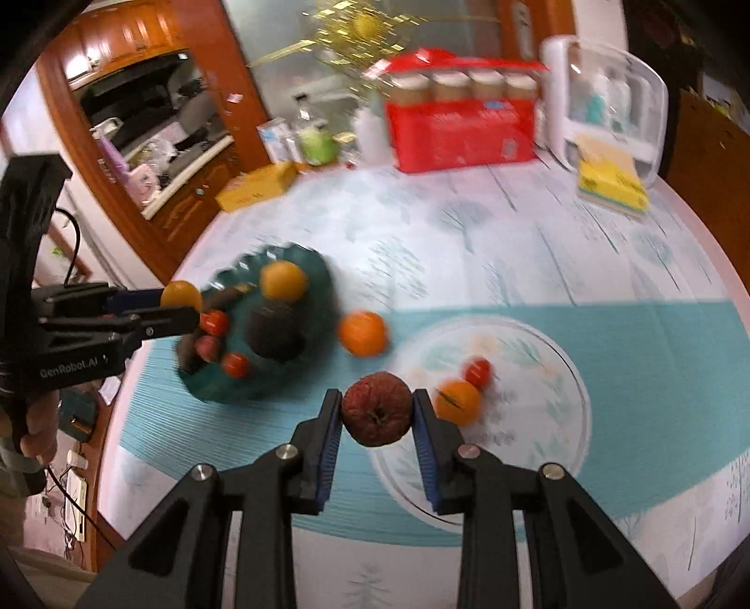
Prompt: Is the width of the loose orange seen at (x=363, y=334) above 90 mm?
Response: nope

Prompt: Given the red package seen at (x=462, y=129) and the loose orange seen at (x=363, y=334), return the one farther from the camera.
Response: red package

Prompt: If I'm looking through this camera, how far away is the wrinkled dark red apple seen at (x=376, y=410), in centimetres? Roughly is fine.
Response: 11

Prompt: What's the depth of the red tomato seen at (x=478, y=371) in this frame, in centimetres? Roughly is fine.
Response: 22

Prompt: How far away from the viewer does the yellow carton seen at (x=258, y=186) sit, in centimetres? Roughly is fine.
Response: 54

